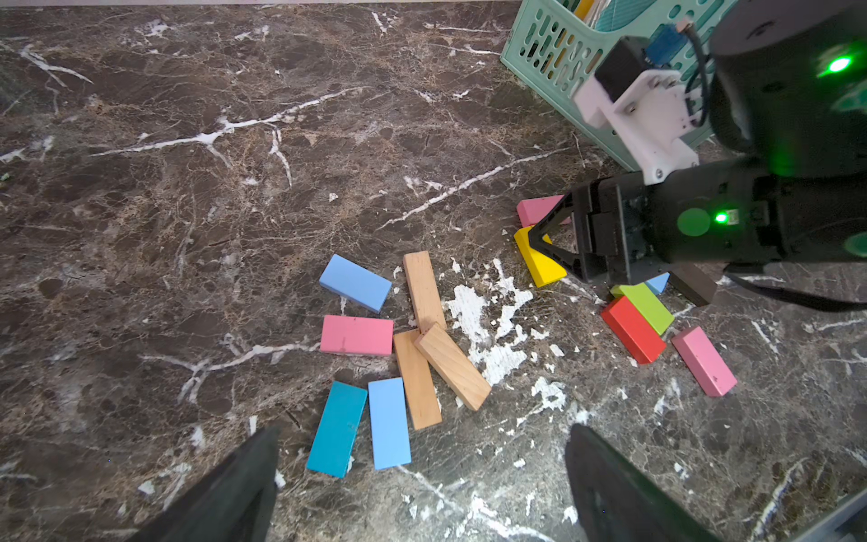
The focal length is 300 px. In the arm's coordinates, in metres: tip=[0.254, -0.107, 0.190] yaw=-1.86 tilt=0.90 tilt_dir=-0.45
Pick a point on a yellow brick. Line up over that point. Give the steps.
Yellow brick: at (546, 272)
Going straight down, the gripper lands at: (383, 423)
Error right in the picture ≈ 0.160 m
Error up in the picture ≈ 0.130 m
Picture right, in the arm's axes = (cos(yaw), sin(yaw)) = (cos(-1.86), sin(-1.86)) = (-0.285, -0.958)
Picture up, in the arm's axes = (-sin(yaw), cos(yaw)) = (0.958, -0.285)
Move = error right × picture right + error up × picture up = 0.160 × (-0.285, -0.958) + 0.130 × (0.958, -0.285) = (0.079, -0.190) m
Target = tip + move = (0.254, -0.107) + (0.079, -0.190) = (0.333, -0.297) m
Length of the move = √(0.079² + (-0.190)²) = 0.206 m
Lined up before the move (within 0.02 m)? 0.206 ≥ 0.02, so no
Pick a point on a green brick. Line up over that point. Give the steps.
Green brick: at (639, 294)
Going straight down, the gripper lands at: (383, 423)
Error right in the picture ≈ 0.264 m
Error up in the picture ≈ 0.114 m
Picture right, in the arm's axes = (cos(yaw), sin(yaw)) = (cos(-1.86), sin(-1.86)) = (-0.285, -0.958)
Picture up, in the arm's axes = (-sin(yaw), cos(yaw)) = (0.958, -0.285)
Move = error right × picture right + error up × picture up = 0.264 × (-0.285, -0.958) + 0.114 × (0.958, -0.285) = (0.034, -0.285) m
Target = tip + move = (0.254, -0.107) + (0.034, -0.285) = (0.288, -0.392) m
Length of the move = √(0.034² + (-0.285)²) = 0.287 m
Lined up before the move (within 0.02 m)? 0.287 ≥ 0.02, so no
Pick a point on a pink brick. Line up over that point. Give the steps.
Pink brick: at (696, 351)
Going straight down, the gripper lands at: (383, 423)
Error right in the picture ≈ 0.320 m
Error up in the picture ≈ 0.061 m
Picture right, in the arm's axes = (cos(yaw), sin(yaw)) = (cos(-1.86), sin(-1.86)) = (-0.285, -0.958)
Picture up, in the arm's axes = (-sin(yaw), cos(yaw)) = (0.958, -0.285)
Move = error right × picture right + error up × picture up = 0.320 × (-0.285, -0.958) + 0.061 × (0.958, -0.285) = (-0.033, -0.324) m
Target = tip + move = (0.254, -0.107) + (-0.033, -0.324) = (0.221, -0.431) m
Length of the move = √((-0.033)² + (-0.324)²) = 0.326 m
Lined up before the move (within 0.02 m)? 0.326 ≥ 0.02, so no
